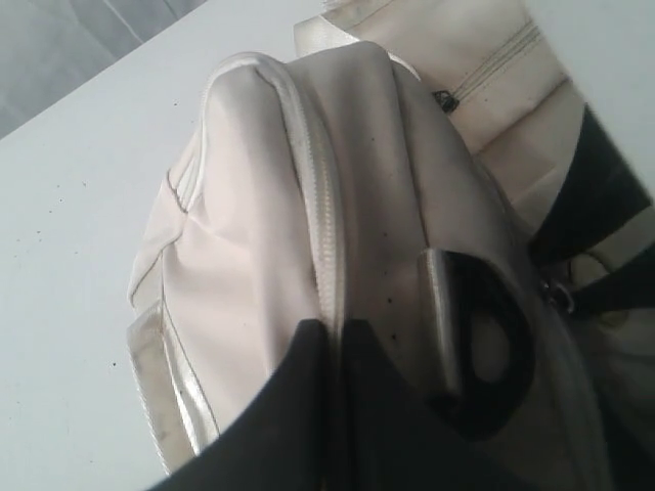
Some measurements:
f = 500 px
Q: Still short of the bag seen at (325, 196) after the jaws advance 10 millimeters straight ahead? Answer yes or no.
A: yes
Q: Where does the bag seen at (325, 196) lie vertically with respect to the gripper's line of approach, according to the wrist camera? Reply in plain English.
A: I'd say 33 millimeters up.
